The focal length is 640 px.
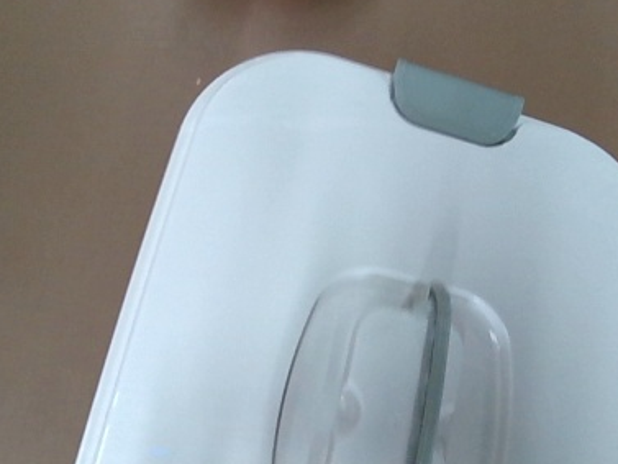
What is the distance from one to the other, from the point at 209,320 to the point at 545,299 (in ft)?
0.50

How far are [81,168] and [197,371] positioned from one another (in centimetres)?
22.3

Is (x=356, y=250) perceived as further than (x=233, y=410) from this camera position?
Yes

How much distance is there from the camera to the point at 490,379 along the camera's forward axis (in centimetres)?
27.1

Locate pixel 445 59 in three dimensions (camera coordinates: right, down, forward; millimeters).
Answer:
(104, -130, 494)

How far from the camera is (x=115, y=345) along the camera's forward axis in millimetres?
253

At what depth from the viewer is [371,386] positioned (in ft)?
0.86

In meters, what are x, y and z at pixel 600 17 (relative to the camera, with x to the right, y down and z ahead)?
(0.240, -0.175, 0.530)

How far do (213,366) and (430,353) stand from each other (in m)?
0.09

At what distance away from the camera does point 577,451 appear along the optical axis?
0.27 m

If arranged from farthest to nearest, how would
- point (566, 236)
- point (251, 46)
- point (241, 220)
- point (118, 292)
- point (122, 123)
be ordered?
point (251, 46)
point (122, 123)
point (118, 292)
point (566, 236)
point (241, 220)

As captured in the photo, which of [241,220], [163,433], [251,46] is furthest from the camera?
[251,46]

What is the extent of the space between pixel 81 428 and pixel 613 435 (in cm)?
29.0

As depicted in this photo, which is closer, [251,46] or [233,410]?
[233,410]

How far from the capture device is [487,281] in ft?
0.93

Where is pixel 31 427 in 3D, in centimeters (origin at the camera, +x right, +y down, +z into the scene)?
(-16.2, 11.4, 36.6)

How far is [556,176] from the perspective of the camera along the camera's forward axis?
1.003ft

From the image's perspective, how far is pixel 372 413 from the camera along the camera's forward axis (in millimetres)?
260

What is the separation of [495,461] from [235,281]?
0.443ft

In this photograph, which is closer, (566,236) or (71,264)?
(566,236)

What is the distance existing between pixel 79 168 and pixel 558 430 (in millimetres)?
327

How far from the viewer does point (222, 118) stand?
0.28 meters

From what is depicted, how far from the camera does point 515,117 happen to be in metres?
0.31
